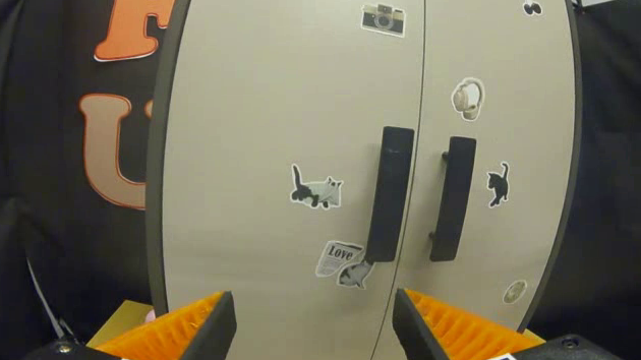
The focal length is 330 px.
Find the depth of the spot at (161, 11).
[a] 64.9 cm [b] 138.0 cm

[a] 64.9 cm

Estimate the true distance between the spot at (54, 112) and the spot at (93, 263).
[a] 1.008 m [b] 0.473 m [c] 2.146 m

[b] 0.473 m

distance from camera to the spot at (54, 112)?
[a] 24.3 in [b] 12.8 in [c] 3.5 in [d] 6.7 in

[a] 24.3 in

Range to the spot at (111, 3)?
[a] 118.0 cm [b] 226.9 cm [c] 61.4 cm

[c] 61.4 cm

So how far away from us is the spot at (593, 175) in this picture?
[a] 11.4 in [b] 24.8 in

[b] 24.8 in

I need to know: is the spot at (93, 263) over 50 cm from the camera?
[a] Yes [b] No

[a] Yes

